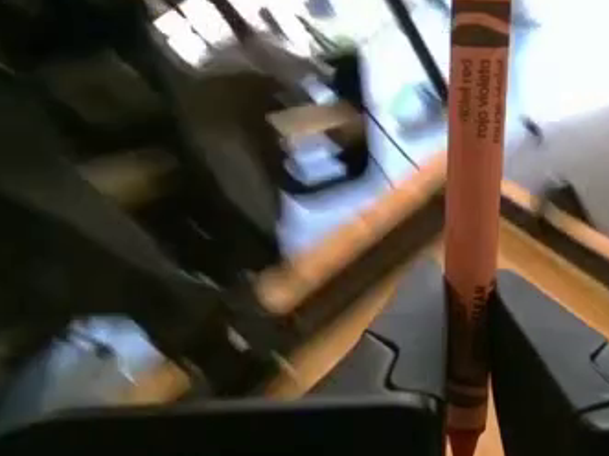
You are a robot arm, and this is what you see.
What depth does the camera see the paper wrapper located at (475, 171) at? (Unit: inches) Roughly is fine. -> 3 in
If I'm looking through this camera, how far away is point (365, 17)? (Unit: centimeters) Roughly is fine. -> 363 cm
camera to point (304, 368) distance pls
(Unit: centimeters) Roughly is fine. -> 72 cm
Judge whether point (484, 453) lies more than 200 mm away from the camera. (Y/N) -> Y
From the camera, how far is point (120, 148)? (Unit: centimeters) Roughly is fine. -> 19 cm
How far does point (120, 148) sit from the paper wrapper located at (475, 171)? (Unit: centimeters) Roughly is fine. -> 13 cm
